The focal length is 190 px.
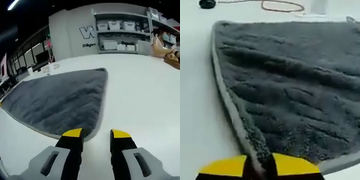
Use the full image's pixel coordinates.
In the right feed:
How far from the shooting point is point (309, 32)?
0.34m

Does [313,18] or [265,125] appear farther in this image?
[313,18]

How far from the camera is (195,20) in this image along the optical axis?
43.5cm

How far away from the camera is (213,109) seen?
0.551 feet

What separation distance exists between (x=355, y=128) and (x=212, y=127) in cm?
11.6

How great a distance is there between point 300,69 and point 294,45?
0.291 ft

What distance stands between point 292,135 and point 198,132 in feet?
0.24

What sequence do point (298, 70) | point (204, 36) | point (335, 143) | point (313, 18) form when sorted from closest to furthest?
point (335, 143) < point (298, 70) < point (204, 36) < point (313, 18)

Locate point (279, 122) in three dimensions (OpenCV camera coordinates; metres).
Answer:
(0.008, 0.025, 0.150)

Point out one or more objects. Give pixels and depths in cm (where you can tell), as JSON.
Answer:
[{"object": "grey towel", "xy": [344, 80], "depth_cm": 19.6}, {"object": "red cable", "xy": [281, 4]}]

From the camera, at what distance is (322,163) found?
12.1cm

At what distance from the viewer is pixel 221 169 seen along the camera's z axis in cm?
9.0

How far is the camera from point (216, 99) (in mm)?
180

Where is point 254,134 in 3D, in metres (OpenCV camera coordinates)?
(-0.010, 0.031, 0.133)

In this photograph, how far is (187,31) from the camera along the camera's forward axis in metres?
0.36

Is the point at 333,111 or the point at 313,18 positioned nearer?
the point at 333,111

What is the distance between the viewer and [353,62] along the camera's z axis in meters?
0.25

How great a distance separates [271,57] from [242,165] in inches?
5.95
